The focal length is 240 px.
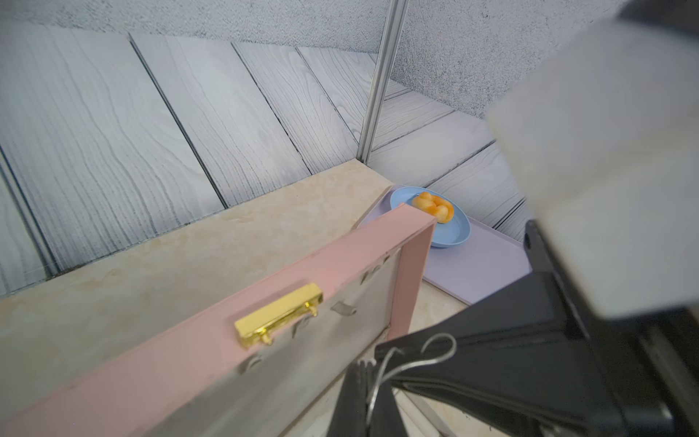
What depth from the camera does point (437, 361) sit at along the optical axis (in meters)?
0.090

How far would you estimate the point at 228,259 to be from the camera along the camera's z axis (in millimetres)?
384

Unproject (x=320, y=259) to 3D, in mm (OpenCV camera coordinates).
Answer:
(-18, 14, 122)

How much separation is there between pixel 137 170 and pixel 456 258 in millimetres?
553

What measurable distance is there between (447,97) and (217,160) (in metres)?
0.538

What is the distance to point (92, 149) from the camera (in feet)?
0.981

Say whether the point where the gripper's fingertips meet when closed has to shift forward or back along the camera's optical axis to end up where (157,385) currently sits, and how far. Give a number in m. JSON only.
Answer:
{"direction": "back", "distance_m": 0.020}

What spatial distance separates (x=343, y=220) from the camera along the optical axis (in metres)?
0.518

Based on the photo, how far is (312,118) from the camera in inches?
21.66

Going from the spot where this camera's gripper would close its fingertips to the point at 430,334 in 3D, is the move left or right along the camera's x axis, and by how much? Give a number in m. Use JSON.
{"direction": "right", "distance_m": 0.029}

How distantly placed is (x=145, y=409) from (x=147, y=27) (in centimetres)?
43.7

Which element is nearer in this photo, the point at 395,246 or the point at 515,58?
the point at 395,246

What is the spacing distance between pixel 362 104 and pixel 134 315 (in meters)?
0.610

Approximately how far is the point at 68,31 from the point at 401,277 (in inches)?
16.71

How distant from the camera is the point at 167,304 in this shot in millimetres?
313

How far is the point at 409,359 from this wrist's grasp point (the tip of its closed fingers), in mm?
21

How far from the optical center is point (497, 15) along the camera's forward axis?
19.28 inches

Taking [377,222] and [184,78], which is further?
[184,78]

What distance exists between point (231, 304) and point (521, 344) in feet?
0.344

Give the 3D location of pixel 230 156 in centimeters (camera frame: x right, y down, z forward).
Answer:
(-22.3, -12.2, 43.4)

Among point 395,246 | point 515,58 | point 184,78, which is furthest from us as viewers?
point 515,58

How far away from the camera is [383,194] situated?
23.99 inches

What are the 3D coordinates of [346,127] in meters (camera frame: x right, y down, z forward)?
(-0.025, -0.251, 0.641)

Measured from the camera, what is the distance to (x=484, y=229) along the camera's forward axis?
0.612 m

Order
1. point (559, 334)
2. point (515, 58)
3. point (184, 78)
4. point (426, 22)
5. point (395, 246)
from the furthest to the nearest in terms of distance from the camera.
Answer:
point (426, 22), point (515, 58), point (184, 78), point (395, 246), point (559, 334)

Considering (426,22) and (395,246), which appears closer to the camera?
(395,246)

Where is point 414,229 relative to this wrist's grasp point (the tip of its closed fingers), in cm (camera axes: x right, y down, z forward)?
(3.5, -5.1, 5.4)
